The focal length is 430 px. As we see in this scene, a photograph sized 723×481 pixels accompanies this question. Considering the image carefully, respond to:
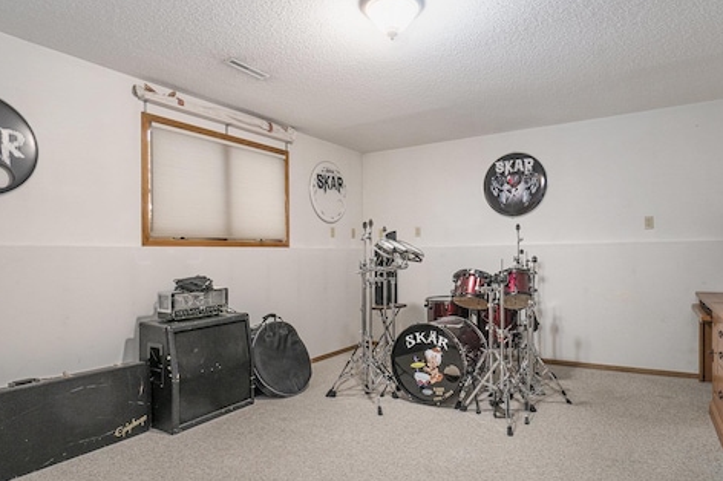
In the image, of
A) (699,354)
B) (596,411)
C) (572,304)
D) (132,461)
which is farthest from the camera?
(572,304)

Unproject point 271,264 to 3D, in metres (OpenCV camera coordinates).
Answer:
(-0.85, 0.24, 4.27)

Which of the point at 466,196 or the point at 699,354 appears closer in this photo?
the point at 699,354

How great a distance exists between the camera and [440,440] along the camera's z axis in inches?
100

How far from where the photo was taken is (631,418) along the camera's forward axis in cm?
272

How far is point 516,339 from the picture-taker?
3235 mm

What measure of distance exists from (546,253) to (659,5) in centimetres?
256

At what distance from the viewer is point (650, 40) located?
2.52m

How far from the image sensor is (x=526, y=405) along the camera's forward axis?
9.57 feet

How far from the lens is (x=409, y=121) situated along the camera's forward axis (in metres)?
4.23

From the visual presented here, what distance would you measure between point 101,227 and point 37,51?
1.11 m

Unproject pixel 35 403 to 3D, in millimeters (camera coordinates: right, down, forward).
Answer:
(-1730, 880, 2419)

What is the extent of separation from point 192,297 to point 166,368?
525 millimetres

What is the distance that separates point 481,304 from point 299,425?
149 centimetres

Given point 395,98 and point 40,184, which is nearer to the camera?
point 40,184

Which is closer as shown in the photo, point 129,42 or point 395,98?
point 129,42

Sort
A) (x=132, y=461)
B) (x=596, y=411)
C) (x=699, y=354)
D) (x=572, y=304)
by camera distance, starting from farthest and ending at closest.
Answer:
(x=572, y=304) > (x=699, y=354) > (x=596, y=411) > (x=132, y=461)

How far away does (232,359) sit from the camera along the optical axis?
10.6ft

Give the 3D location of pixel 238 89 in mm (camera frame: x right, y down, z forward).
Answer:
(-942, -1167, 3508)

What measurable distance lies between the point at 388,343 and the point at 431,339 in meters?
0.79

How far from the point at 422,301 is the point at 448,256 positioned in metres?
0.63

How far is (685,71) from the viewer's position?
9.70 feet

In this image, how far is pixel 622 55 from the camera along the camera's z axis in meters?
2.73
